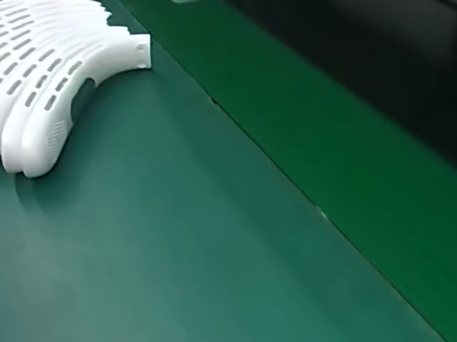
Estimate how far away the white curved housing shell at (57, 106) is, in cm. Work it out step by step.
Endpoints: (148, 34), (21, 165)
Real size ~ 18.1 cm
Apparent size = sqrt((148 - 21)**2 + (165 - 34)**2) = 182 px
Focal length ~ 500 px
Depth = focal length * real size / apparent size = 500 * 18.1 / 182 = 49.7 cm
